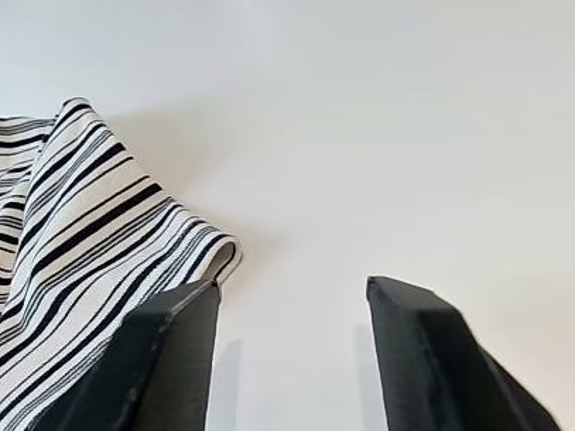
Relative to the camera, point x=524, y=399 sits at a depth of 5.8 centimetres.
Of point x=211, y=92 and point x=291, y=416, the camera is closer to point x=291, y=416.
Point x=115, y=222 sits 17.9 centimetres from the camera.
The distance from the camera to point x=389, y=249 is 14.6 centimetres.
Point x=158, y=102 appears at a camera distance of 25.4 centimetres.
